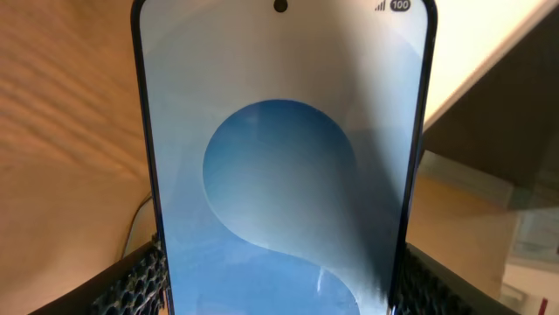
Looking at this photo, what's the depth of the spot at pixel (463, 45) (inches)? roughly 15.0 in
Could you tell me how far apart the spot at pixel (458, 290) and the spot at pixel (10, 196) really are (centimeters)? roughly 32.6 cm
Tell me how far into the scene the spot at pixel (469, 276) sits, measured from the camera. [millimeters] roughly 813 mm
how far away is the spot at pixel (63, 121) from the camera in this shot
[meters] roughly 0.256 m
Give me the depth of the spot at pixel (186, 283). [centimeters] roughly 9.1 cm
